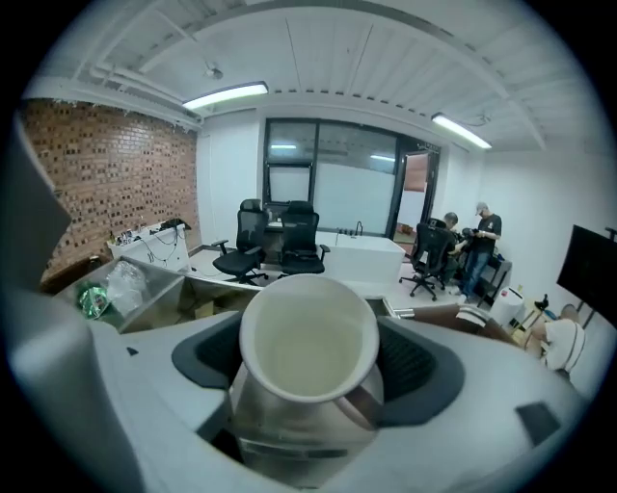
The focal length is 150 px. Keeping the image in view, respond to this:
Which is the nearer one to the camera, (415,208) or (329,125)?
(329,125)

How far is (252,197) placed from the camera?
95.77 inches

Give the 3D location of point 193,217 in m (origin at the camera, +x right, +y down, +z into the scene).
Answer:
(-2.338, -0.529, 2.441)

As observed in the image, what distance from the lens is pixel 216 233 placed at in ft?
8.843

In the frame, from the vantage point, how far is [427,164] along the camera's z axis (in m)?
2.296

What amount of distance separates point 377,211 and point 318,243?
1.441m

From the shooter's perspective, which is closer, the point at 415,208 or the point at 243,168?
the point at 243,168

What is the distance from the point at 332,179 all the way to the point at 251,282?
2223 millimetres

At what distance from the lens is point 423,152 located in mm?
2198

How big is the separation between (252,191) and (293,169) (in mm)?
867

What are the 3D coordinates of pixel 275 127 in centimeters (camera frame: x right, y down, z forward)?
(-63.9, -217.9, 225.7)

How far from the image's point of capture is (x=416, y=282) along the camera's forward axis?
194.2 cm

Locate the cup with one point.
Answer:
[308,340]

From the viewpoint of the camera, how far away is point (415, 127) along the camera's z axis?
70.60 inches

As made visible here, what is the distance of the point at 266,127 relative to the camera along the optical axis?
223.3 centimetres

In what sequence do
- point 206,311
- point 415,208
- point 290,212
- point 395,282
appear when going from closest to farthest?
point 206,311 < point 290,212 < point 395,282 < point 415,208

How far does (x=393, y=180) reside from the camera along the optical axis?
247.0 centimetres

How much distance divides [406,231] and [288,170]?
2941mm
